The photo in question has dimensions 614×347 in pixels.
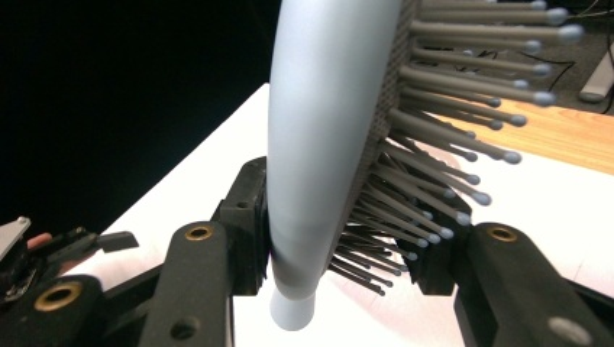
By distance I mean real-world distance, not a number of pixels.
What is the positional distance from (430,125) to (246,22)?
4.160 feet

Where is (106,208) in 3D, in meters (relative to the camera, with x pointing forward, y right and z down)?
(1.049, -0.671, 0.121)

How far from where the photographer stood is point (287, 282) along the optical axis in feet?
0.30

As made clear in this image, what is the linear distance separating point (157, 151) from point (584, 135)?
3.705 feet

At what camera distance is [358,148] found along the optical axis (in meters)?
0.06

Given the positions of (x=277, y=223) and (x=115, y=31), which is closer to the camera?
(x=277, y=223)

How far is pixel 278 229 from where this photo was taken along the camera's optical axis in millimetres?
76

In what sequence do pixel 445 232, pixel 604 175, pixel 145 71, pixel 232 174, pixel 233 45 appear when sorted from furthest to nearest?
pixel 233 45, pixel 145 71, pixel 232 174, pixel 604 175, pixel 445 232

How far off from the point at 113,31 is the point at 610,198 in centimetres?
112.5

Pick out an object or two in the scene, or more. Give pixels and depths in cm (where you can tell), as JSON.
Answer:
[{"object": "hairbrush", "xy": [326, 138], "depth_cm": 5.7}, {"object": "bristles", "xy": [440, 145]}]

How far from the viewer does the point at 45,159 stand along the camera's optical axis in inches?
35.76

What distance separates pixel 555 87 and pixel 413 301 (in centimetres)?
135.6

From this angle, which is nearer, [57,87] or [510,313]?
[510,313]

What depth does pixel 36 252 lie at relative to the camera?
1.088 feet

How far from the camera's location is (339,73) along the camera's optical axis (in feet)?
0.17

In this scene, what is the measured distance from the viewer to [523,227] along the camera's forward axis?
0.28 metres

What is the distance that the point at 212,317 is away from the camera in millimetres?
51

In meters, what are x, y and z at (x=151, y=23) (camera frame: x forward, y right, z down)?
(0.959, -0.476, -0.459)
